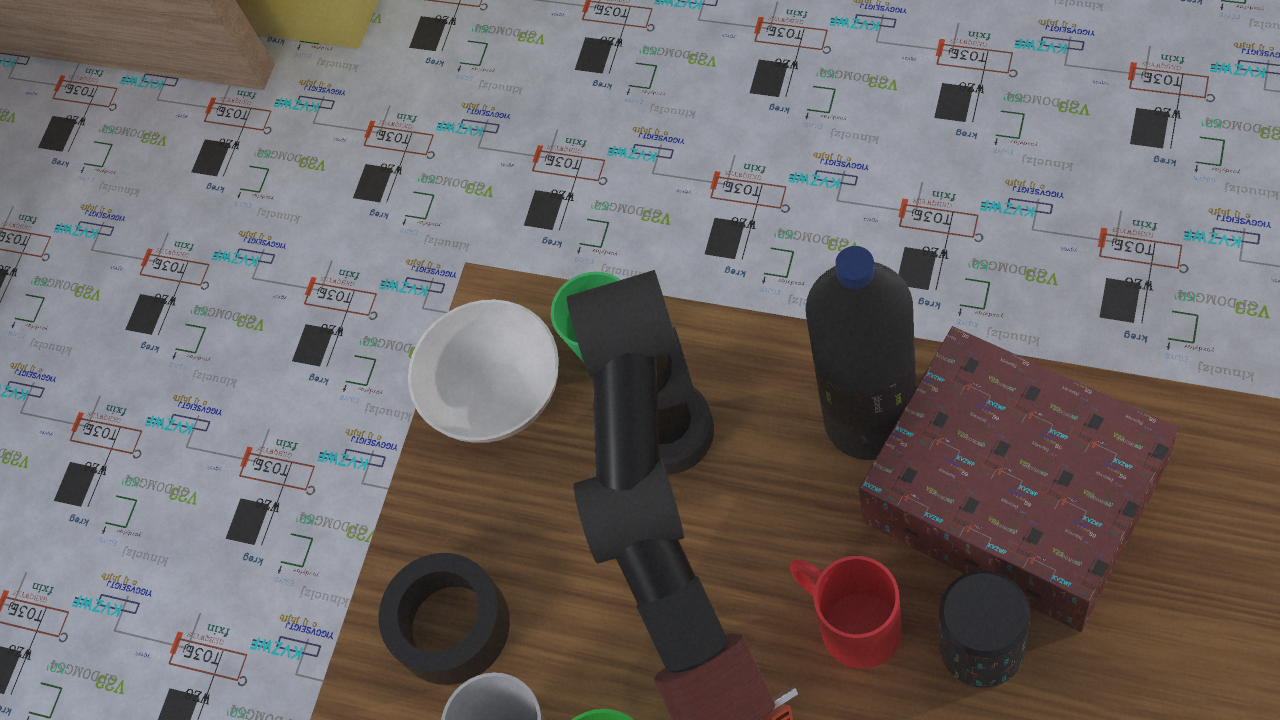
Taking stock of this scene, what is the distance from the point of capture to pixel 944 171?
2.45 m

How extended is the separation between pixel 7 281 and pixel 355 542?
2.505 ft

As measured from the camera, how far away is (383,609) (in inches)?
60.37

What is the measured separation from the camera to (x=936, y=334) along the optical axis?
234.4 cm

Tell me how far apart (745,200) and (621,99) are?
273 mm

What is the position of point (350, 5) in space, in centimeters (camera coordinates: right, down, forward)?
(-46.0, -56.3, 266.0)

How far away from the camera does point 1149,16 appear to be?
8.218 feet

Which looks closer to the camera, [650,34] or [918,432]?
[918,432]

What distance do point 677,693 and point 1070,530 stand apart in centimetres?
36.7

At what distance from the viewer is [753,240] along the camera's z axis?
245.5cm

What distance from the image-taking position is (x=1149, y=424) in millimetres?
1443

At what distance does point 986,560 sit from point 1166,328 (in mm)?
976

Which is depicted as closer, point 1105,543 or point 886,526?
point 1105,543

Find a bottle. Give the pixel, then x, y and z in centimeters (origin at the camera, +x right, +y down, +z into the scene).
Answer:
(861,350), at (17.9, -0.8, 135.7)

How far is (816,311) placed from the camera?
136.5 centimetres

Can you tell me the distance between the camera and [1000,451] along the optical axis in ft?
4.77

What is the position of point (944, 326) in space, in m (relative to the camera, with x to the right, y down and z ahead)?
(0.427, -0.047, 2.348)

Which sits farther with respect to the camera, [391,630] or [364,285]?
[364,285]

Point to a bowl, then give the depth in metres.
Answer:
(483, 371), 1.670 metres
